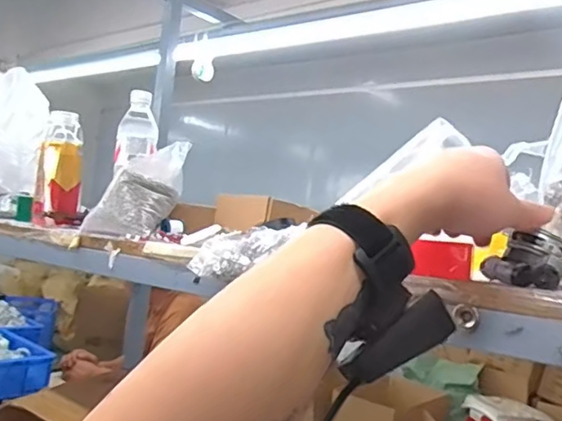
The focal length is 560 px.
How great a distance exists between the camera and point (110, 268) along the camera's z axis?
68.2 centimetres

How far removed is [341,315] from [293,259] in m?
0.039

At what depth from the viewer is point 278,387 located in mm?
264

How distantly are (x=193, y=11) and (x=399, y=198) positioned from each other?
118.9 centimetres

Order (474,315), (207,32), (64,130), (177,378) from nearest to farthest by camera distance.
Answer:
(177,378) < (474,315) < (64,130) < (207,32)

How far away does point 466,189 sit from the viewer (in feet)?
1.150

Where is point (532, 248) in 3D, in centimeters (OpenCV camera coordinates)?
(19.1, 2.9, 43.4)

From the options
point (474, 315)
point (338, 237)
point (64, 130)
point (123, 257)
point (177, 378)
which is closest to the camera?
point (177, 378)

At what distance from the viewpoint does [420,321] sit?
334 millimetres

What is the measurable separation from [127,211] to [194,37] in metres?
0.834

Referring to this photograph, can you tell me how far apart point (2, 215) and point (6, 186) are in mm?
240

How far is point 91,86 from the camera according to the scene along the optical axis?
1.548 m

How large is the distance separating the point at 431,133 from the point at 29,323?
1996 mm

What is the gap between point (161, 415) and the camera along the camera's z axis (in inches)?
9.30

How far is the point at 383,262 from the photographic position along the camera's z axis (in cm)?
31.0

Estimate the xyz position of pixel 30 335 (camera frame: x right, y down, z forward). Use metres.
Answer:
(-0.901, 0.451, 2.004)

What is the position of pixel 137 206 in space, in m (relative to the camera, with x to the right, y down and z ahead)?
(-0.194, -0.006, 0.758)

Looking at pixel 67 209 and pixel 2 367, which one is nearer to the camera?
pixel 67 209

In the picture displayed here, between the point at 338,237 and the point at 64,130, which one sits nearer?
the point at 338,237

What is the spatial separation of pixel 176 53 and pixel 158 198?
0.778 meters

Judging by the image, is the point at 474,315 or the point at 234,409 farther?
the point at 474,315

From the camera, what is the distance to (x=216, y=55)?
1.513m

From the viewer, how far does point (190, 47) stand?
147.3cm
